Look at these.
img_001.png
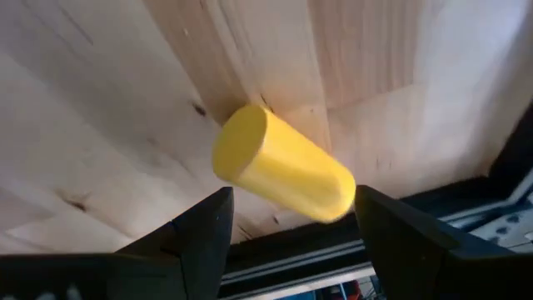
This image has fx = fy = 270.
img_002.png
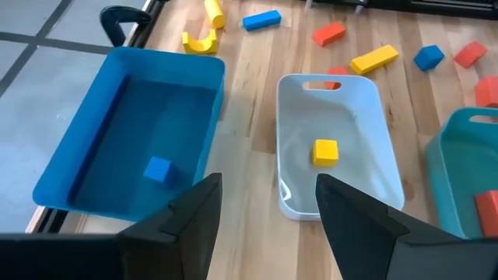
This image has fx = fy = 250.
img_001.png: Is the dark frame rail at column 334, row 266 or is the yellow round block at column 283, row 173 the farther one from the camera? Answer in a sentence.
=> Ranking the dark frame rail at column 334, row 266 and the yellow round block at column 283, row 173 by depth, the farther comes out as the dark frame rail.
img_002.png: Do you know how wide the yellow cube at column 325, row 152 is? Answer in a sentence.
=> The width across the yellow cube at column 325, row 152 works out to 36mm.
